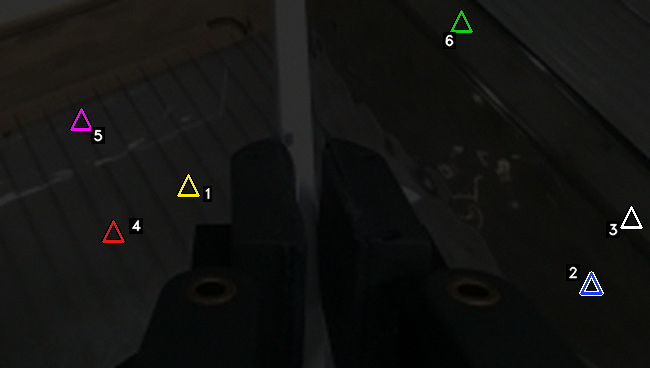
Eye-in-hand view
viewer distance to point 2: 171 millimetres
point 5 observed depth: 222 millimetres
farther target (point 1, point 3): point 1
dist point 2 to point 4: 142 millimetres
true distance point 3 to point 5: 177 millimetres
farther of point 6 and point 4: point 4
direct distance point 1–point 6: 105 millimetres
